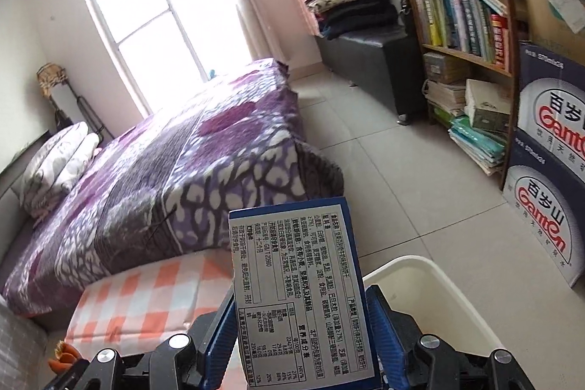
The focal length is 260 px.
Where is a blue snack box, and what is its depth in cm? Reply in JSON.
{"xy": [300, 306], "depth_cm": 9.8}
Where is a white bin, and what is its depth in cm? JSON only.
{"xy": [453, 302], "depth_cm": 26.8}
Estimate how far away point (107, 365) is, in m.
0.052
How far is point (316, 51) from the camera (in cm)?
195.6
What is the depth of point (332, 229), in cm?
11.2
